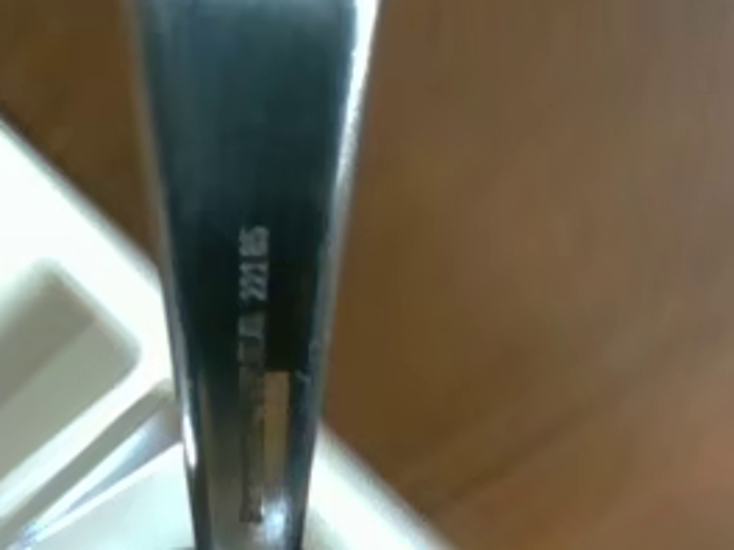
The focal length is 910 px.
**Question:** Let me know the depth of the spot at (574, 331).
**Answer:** Close to 272 mm.

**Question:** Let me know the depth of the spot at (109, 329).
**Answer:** Close to 282 mm.

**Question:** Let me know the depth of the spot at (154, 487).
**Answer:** Close to 311 mm.

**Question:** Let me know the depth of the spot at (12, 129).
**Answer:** Close to 258 mm.

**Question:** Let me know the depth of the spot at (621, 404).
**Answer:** Close to 280 mm.

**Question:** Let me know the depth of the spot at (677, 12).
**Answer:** Close to 233 mm.

